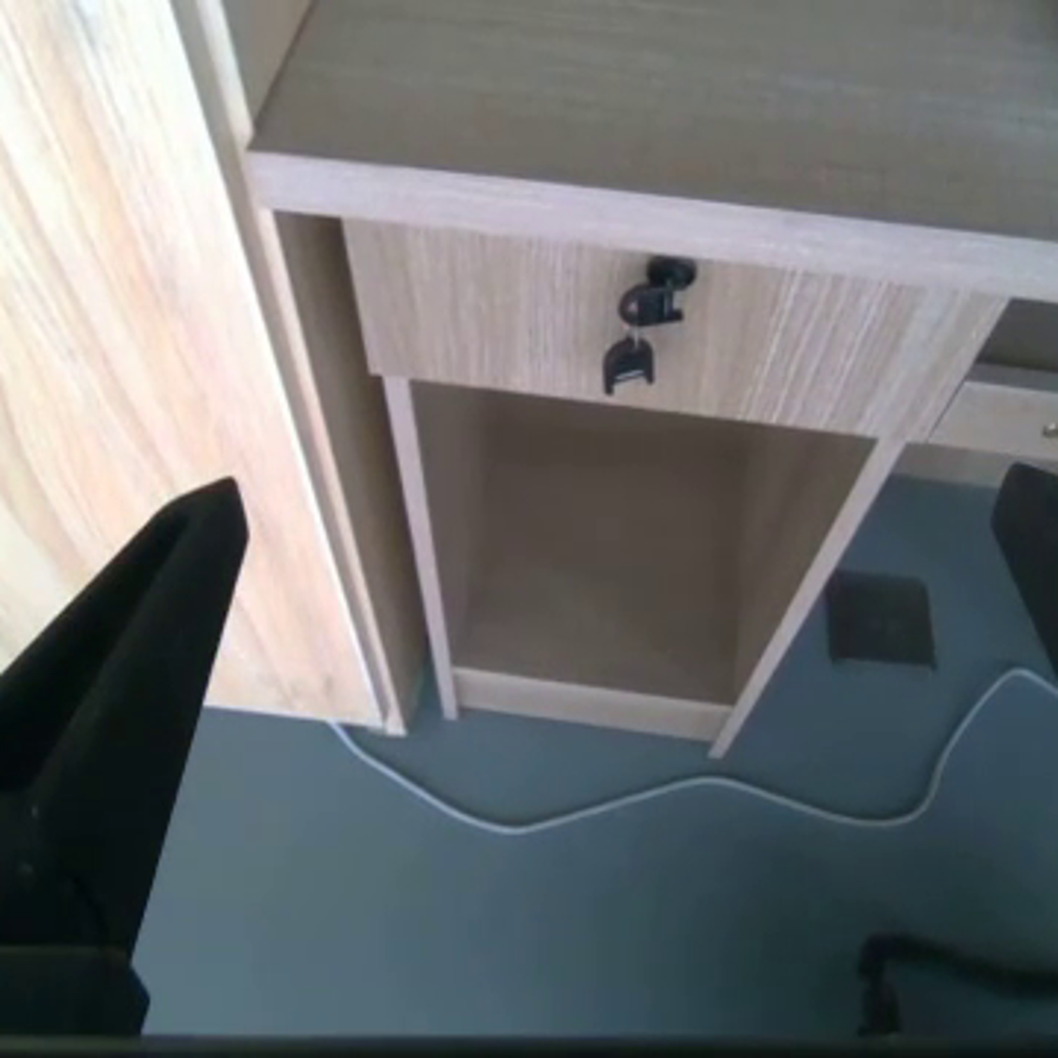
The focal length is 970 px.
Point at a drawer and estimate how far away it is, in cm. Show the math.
Position in the image: (809, 351)
Edges: (360, 298), (964, 369)
Size in the image = √((964 − 360)² + (369 − 298)²) = 608 px
Real size ≈ 28.7 cm
Distance = focal length × real size / size in the image = 970 × 28.7 / 608 = 45.8 cm
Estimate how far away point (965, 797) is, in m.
0.958
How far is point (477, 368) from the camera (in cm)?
49.3
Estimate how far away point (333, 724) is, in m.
0.954
